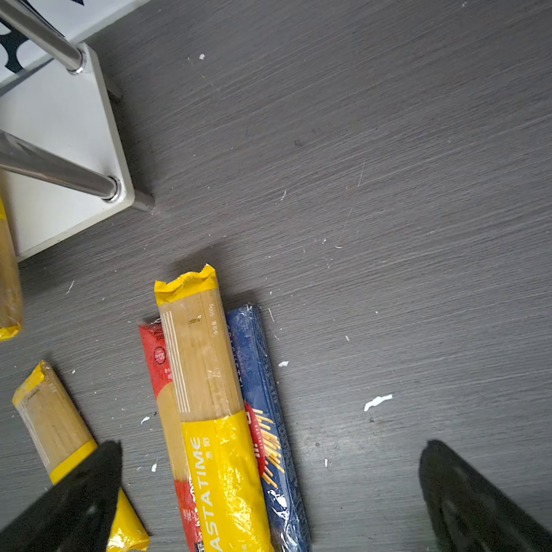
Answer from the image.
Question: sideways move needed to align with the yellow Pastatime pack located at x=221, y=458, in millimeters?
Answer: 65 millimeters left

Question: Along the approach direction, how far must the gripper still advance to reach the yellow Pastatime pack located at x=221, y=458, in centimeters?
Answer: 15.4 centimeters

